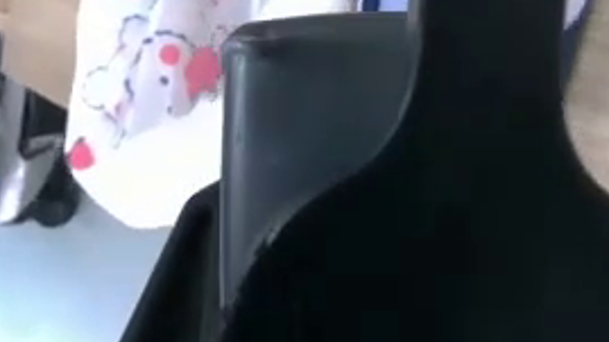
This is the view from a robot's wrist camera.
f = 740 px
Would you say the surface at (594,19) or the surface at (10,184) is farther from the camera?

The surface at (10,184).

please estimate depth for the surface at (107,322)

Roughly 1921 millimetres.

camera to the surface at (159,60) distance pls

Roughly 544 millimetres.

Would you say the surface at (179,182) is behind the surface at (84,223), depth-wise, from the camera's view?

No.

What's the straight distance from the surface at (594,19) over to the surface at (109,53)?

Roughly 315 millimetres.

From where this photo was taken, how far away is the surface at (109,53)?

Roughly 512 millimetres.

